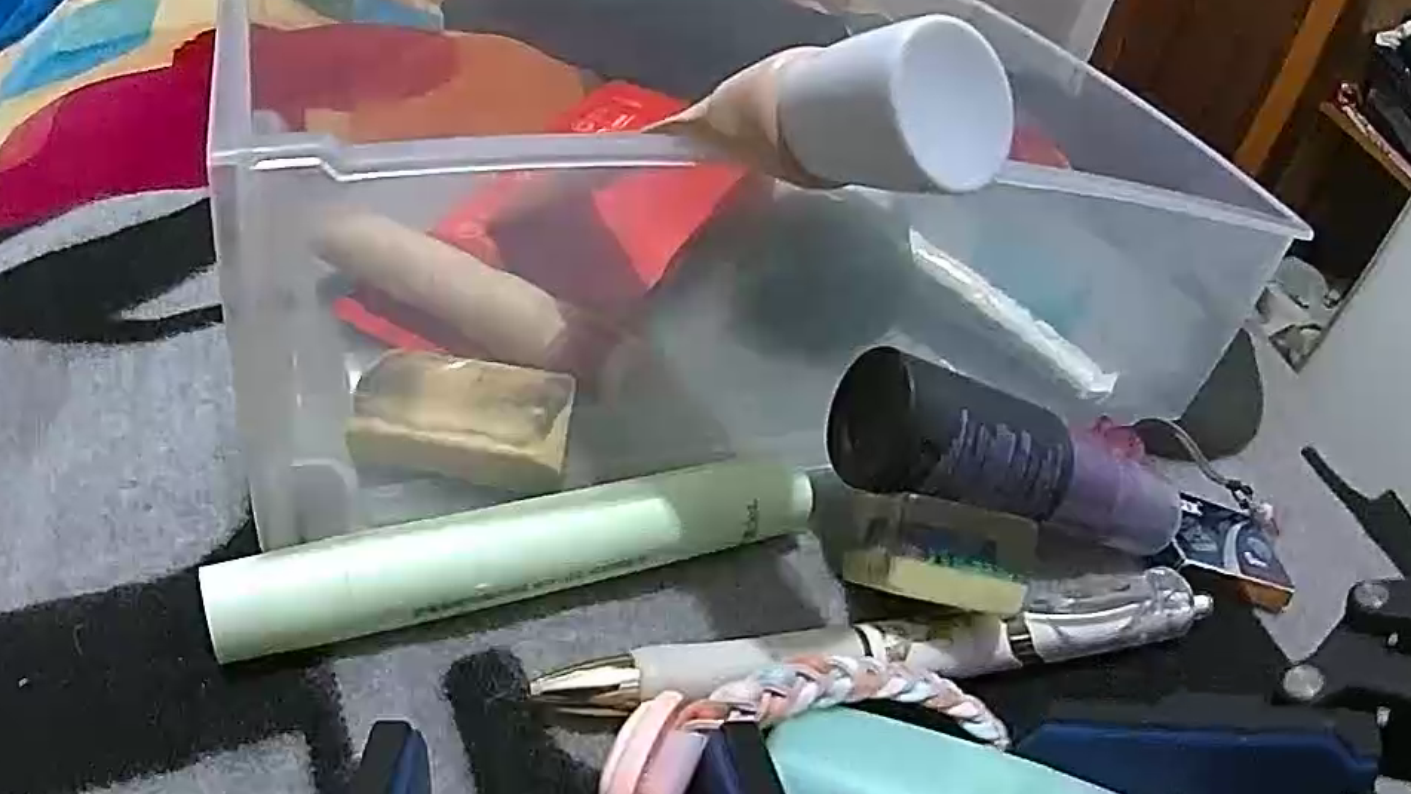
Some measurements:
Estimate how far from the lens the pale green tube @ (425, 570) is.
A) 14cm B) 9cm C) 6cm D) 20cm
A
